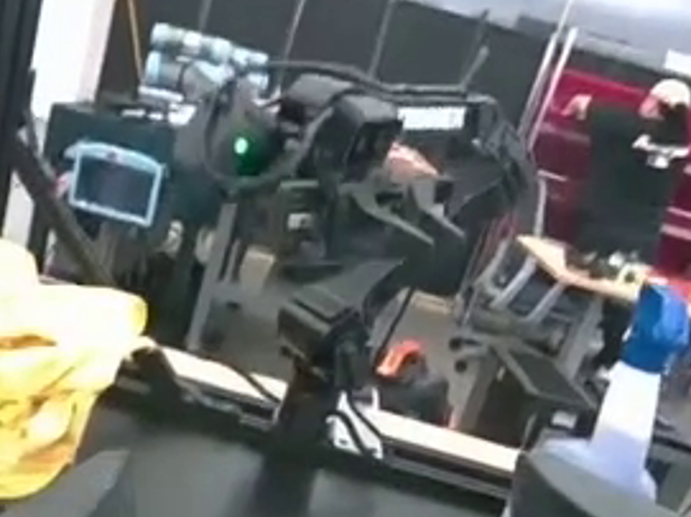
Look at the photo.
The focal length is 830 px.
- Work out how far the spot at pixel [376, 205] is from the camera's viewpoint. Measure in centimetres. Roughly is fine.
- Looks like 62 centimetres.
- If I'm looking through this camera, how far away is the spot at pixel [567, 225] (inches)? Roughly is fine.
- The spot at pixel [567, 225] sits about 147 inches away.
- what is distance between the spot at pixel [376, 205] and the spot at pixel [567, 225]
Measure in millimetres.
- roughly 3251 millimetres
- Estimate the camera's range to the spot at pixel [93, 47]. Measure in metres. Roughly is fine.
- 4.60 metres from the camera.
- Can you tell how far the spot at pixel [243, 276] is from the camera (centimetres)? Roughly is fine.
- Depth: 356 centimetres.
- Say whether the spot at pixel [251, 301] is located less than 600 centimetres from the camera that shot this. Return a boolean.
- True
